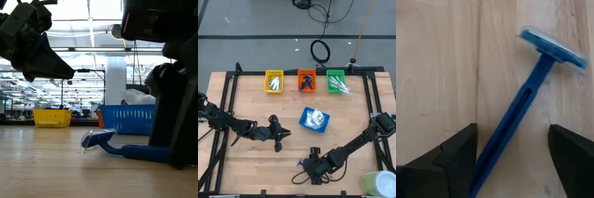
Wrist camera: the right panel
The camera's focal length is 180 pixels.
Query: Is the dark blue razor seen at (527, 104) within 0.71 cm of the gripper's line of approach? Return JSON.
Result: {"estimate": false}
